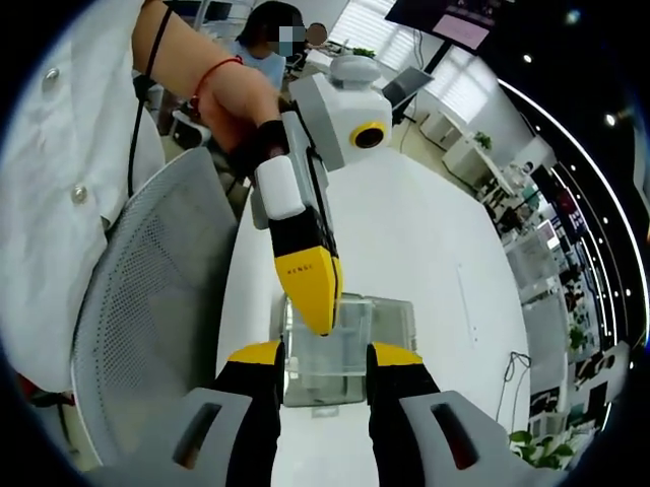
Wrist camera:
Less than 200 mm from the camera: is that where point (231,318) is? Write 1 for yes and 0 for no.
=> 0
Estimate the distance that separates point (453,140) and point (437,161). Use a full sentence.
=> The 3D distance between point (453,140) and point (437,161) comes to 1249 mm.
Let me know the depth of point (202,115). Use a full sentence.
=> From where the picture was taken, point (202,115) is about 134 mm away.
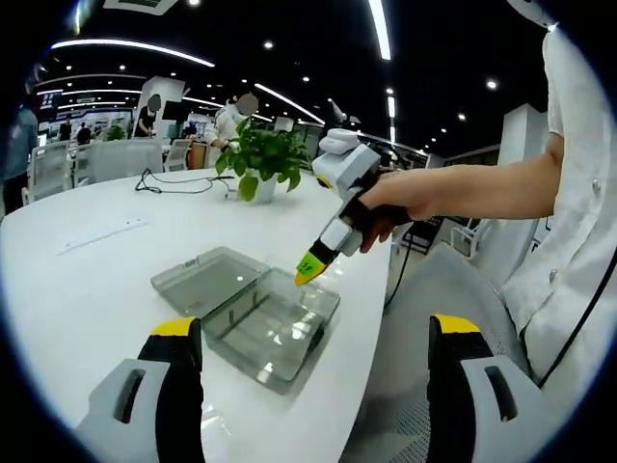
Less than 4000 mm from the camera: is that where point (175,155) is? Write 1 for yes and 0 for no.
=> 1
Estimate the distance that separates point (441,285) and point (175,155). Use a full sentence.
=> The 3D distance between point (441,285) and point (175,155) comes to 3071 mm.
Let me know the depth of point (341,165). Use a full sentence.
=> From where the picture was taken, point (341,165) is about 224 mm away.
